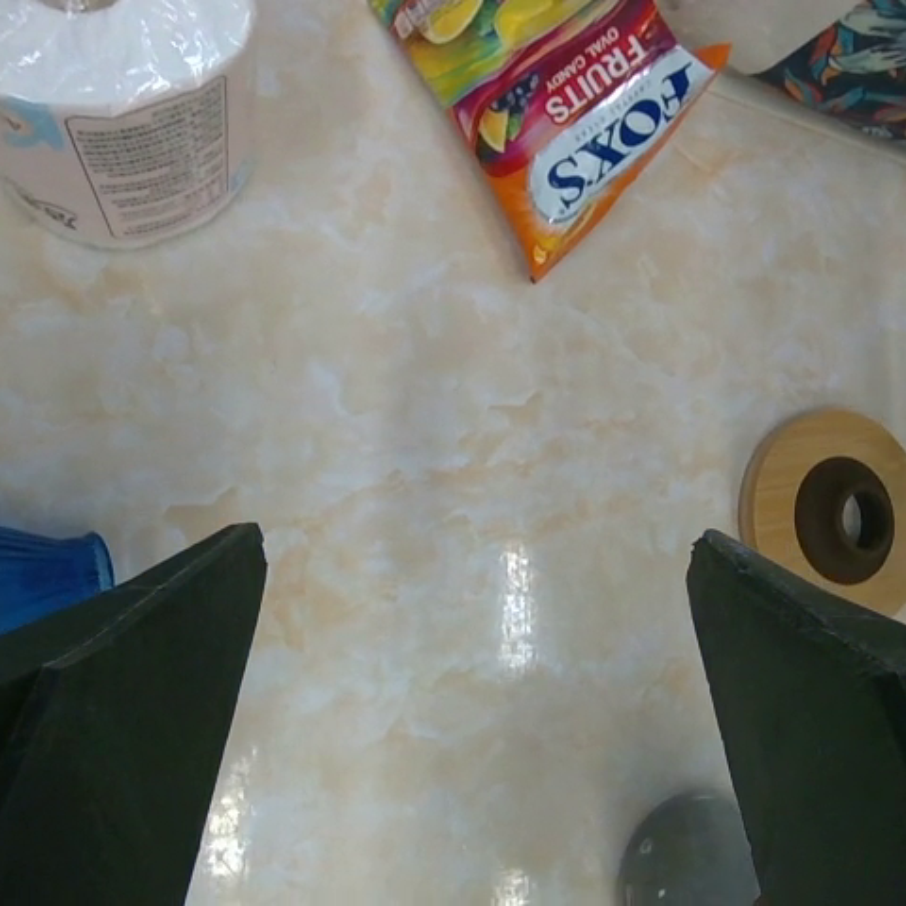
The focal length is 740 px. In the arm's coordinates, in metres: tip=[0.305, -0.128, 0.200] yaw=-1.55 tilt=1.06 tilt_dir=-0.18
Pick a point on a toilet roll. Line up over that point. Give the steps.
Toilet roll: at (106, 108)
Spot straight below the gripper: (335, 561)
Error right in the image ~ -0.085 m
Error up in the image ~ 0.127 m
Image right, in the arm's axes = (cos(yaw), sin(yaw)) = (cos(-1.55), sin(-1.55)) = (0.021, -1.000)
Image up, in the arm's axes = (-sin(yaw), cos(yaw)) = (1.000, 0.021)
Move = error right * image right + error up * image up = -0.085 * (0.021, -1.000) + 0.127 * (1.000, 0.021) = (0.125, 0.088) m
Goal = tip + move = (0.305, -0.128) + (0.125, 0.088) = (0.430, -0.040) m
Length of the move = sqrt(0.125**2 + 0.088**2) = 0.153 m
Lined up already (within 0.02 m)? 0.153 >= 0.02, so no
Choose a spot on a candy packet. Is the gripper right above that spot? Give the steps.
Candy packet: at (563, 93)
Spot straight below the gripper: (335, 561)
Error right in the image ~ 0.082 m
Error up in the image ~ 0.197 m
Image right, in the arm's axes = (cos(yaw), sin(yaw)) = (cos(-1.55), sin(-1.55)) = (0.021, -1.000)
Image up, in the arm's axes = (-sin(yaw), cos(yaw)) = (1.000, 0.021)
Move = error right * image right + error up * image up = 0.082 * (0.021, -1.000) + 0.197 * (1.000, 0.021) = (0.199, -0.078) m
Goal = tip + move = (0.305, -0.128) + (0.199, -0.078) = (0.504, -0.206) m
Length of the move = sqrt(0.199**2 + (-0.078)**2) = 0.214 m
Lined up (within 0.02 m)? 0.214 >= 0.02, so no
